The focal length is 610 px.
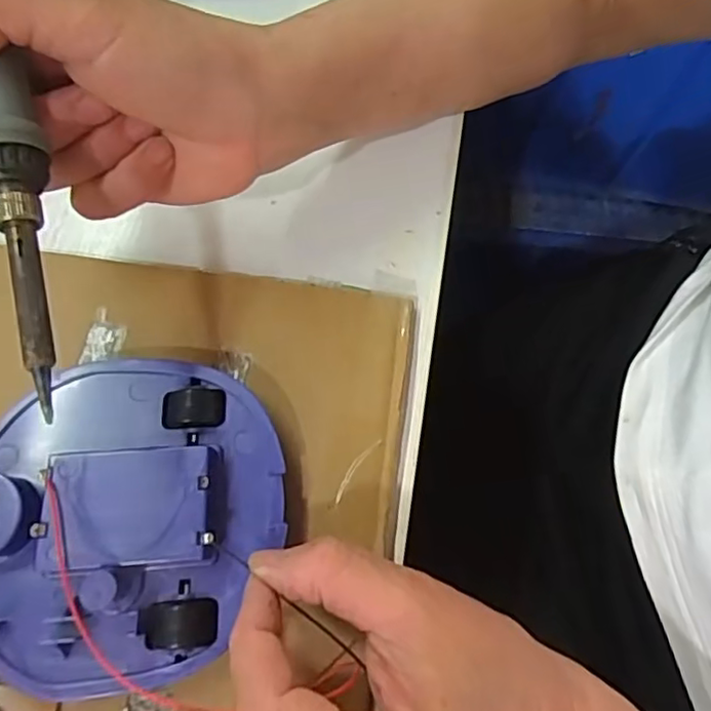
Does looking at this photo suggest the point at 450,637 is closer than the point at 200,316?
Yes

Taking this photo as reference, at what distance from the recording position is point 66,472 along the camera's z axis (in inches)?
8.68

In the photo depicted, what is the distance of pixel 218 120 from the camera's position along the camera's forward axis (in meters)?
0.20

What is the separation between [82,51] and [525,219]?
61.4 centimetres

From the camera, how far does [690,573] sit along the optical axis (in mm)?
278

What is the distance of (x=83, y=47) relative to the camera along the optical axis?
17.6 centimetres

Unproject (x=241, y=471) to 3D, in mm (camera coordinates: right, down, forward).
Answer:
(-40, 40, 233)

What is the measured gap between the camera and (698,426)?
282 millimetres

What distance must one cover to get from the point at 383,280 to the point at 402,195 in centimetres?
4.6

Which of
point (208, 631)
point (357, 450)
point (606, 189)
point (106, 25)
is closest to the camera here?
point (106, 25)

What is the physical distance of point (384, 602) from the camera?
0.646 feet

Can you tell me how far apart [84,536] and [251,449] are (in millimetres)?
59

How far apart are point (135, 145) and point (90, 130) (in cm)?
1.5

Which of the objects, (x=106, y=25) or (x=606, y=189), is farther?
(x=606, y=189)

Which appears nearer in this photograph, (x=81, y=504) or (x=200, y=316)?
(x=81, y=504)

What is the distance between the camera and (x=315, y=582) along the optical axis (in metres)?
0.20

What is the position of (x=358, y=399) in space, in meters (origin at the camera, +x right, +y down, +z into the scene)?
(0.002, 0.016, 0.253)

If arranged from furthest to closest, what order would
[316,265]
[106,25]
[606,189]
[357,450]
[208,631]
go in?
1. [606,189]
2. [316,265]
3. [357,450]
4. [208,631]
5. [106,25]

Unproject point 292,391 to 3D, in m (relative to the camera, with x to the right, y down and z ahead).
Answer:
(-0.025, 0.013, 0.254)

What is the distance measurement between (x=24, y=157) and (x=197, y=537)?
12.9cm

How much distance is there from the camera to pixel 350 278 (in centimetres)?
27.4

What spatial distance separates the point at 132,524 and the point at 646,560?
0.748ft

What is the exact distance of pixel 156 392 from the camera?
0.783 ft
